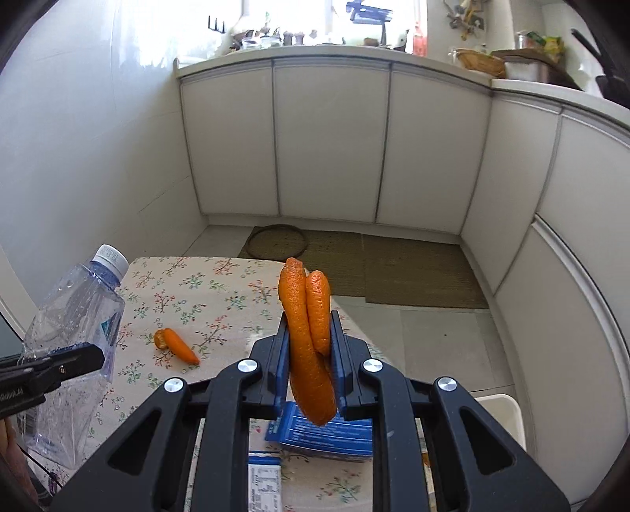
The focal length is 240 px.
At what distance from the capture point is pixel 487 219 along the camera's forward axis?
0.703 metres

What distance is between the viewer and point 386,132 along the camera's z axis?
73.8 centimetres

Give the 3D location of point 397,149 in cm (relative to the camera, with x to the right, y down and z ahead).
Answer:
(31.7, -40.0, 76.9)

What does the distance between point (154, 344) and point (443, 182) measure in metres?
1.023

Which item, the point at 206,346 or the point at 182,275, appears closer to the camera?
the point at 206,346

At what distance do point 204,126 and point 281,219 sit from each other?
53.0cm

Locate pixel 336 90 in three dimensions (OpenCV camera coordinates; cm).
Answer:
(9.1, -57.5, 67.1)

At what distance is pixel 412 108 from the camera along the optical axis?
0.662 metres

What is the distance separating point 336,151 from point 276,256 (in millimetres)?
460

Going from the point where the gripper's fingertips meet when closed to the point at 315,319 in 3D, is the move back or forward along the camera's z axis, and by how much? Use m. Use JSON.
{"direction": "back", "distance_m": 0.026}

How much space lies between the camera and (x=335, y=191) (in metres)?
0.919

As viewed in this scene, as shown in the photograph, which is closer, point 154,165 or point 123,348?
point 123,348

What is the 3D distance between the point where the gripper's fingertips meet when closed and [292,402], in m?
0.178

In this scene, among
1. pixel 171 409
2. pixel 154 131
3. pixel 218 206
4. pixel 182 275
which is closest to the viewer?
pixel 171 409

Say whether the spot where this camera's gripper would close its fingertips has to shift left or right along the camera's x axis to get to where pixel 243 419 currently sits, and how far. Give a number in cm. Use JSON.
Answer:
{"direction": "left", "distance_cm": 2.0}

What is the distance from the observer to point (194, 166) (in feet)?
3.014

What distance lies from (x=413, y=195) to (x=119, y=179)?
1047 mm

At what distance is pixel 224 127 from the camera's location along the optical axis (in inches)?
31.39

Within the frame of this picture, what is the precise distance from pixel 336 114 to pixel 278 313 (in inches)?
27.21

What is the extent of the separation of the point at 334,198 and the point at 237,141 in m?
0.450

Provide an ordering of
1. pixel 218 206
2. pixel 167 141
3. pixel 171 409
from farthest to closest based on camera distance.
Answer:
1. pixel 218 206
2. pixel 167 141
3. pixel 171 409

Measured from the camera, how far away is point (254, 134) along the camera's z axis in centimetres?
80.6

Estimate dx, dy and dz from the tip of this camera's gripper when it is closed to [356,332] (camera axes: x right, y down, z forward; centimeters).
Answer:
(7.7, 8.4, 26.1)

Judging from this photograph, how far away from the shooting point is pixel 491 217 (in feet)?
2.203

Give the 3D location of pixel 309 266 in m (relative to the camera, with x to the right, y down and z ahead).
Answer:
(-0.001, 0.020, 0.904)

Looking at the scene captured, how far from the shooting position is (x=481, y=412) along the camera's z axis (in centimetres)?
4.6

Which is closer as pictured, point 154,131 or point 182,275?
point 182,275
